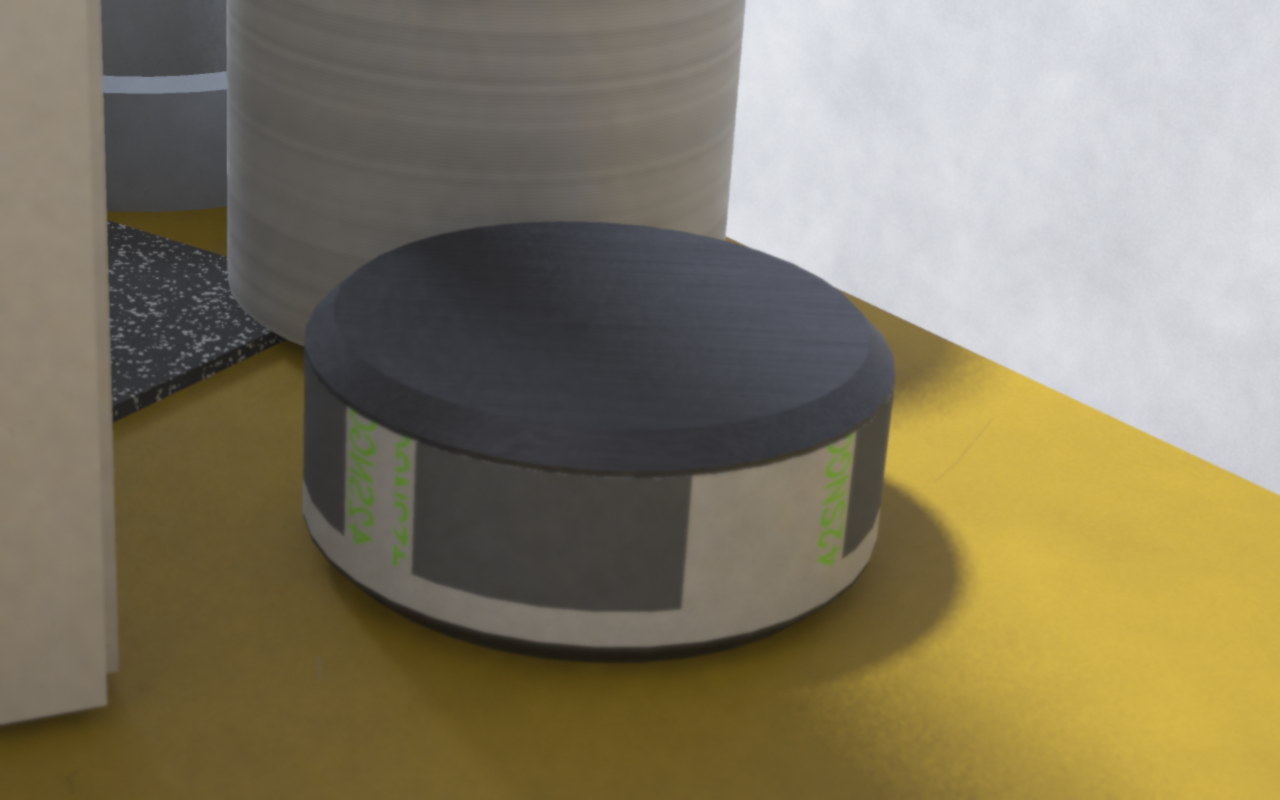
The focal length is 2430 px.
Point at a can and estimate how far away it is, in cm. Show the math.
Location: (594, 439)
Opposite edges: (304, 439), (887, 445)
Size in pixels = √((887 − 304)² + (445 − 439)²) = 583 px
Physical size ≈ 8.2 cm
Depth = focal length × physical size / size in pixels = 2430 × 8.2 / 583 = 34.2 cm
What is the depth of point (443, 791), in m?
0.298
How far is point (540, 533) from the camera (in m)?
0.316
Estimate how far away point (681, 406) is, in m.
0.322
